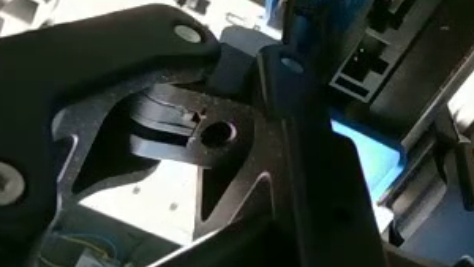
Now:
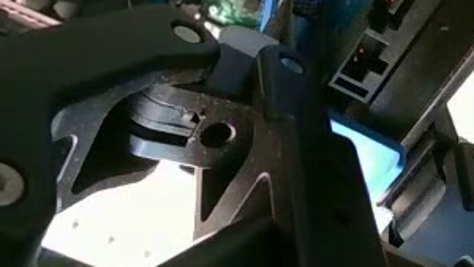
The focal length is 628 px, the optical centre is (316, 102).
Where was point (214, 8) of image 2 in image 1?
out of view
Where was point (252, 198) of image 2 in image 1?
on the gripper
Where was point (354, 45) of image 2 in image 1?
moved
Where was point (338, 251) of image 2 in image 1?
on the gripper
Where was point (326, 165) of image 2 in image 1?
on the gripper
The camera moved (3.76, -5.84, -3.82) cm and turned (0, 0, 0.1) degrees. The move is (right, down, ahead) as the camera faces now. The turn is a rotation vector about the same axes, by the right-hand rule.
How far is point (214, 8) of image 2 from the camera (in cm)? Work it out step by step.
Match in image 1: out of view, so can't triangulate
Depth by eye ≈ 48.5 cm
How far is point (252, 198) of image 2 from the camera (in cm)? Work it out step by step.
Match in image 1: it moves with the camera, so can't triangulate
Depth by eye ≈ 9.6 cm
